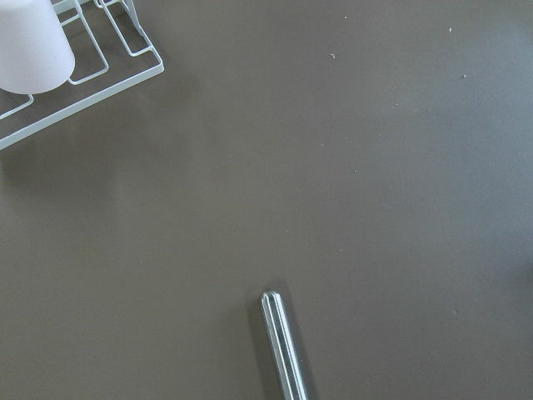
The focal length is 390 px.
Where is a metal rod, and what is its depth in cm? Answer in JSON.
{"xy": [293, 387], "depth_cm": 37.0}
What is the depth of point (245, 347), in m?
0.386
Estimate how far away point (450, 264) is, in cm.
43.5
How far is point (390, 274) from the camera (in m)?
0.423
